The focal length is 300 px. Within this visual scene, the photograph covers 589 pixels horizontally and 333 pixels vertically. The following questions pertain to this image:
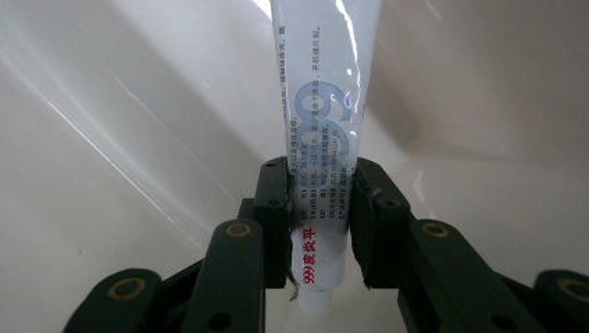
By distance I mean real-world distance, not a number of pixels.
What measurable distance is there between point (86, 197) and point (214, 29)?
125 mm

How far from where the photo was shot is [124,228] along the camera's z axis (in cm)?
18.5

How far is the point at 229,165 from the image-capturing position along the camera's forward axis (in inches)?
7.01

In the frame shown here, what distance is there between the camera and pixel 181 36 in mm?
163

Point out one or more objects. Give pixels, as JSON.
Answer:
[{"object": "white ointment tube", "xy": [327, 104]}]

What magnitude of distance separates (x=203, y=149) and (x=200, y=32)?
0.064m

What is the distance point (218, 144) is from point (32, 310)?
0.543ft

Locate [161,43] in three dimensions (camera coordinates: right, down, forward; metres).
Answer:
(-0.072, -0.067, 0.164)

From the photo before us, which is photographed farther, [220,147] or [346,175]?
[220,147]

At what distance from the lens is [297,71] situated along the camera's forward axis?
0.256ft

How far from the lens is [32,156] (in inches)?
6.86

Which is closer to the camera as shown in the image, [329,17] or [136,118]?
[329,17]

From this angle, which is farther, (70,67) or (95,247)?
(95,247)

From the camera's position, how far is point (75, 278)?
0.191m

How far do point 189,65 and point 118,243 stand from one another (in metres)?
0.117

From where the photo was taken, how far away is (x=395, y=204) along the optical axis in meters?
0.076

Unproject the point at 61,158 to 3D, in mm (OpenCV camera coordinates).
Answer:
(-136, -4, 175)

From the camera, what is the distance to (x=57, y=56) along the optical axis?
0.164 m
